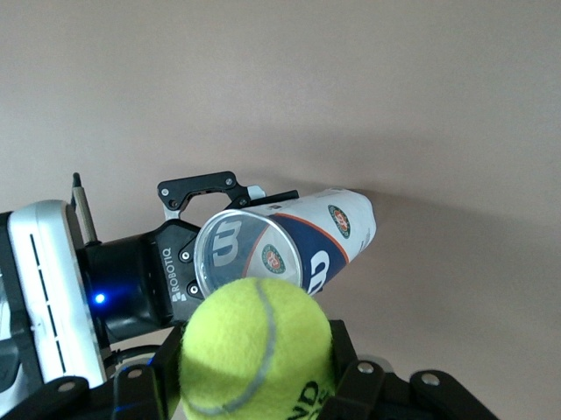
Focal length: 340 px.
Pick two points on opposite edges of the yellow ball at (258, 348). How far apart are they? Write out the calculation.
Real size ≈ 5.7 cm
Edge pixels: (181, 348), (333, 348)
Size in the image = 333 - 181 = 152 px
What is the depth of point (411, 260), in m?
0.360
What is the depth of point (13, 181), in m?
0.844
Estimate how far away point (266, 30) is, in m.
0.393
